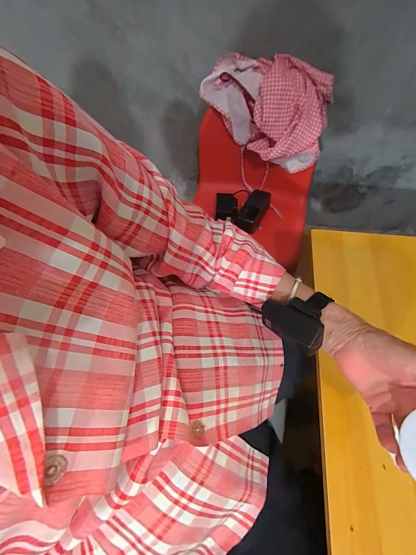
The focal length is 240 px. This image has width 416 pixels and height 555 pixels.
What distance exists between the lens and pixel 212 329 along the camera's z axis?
27.9 cm

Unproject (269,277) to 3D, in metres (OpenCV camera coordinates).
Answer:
(0.077, 0.001, 0.287)

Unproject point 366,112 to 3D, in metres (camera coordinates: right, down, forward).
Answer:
(0.435, -0.444, 0.622)

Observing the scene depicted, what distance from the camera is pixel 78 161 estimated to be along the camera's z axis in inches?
6.18

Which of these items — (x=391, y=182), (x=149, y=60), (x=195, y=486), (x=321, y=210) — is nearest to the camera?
(x=195, y=486)

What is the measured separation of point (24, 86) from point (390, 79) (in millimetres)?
773

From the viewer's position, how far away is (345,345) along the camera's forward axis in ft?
0.784

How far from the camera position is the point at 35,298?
0.474 ft

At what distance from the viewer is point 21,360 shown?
12.6cm

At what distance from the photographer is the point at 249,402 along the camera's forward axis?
26.7cm

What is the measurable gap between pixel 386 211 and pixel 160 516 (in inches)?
42.41

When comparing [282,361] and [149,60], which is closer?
[282,361]

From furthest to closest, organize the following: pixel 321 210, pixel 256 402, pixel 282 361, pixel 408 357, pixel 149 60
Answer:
pixel 321 210
pixel 149 60
pixel 282 361
pixel 256 402
pixel 408 357

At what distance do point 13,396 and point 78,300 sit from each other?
0.183 feet

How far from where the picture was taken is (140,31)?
24.70 inches

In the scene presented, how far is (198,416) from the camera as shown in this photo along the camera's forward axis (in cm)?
22.7

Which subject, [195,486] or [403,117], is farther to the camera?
[403,117]

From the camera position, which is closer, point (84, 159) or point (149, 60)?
point (84, 159)

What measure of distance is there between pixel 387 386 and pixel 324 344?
6.9 centimetres

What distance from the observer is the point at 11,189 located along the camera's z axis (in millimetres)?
128

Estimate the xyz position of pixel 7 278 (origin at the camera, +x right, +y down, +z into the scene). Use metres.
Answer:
(-0.099, 0.001, 0.135)

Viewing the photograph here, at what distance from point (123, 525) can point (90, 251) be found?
0.766 feet

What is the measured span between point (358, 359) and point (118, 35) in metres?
0.891
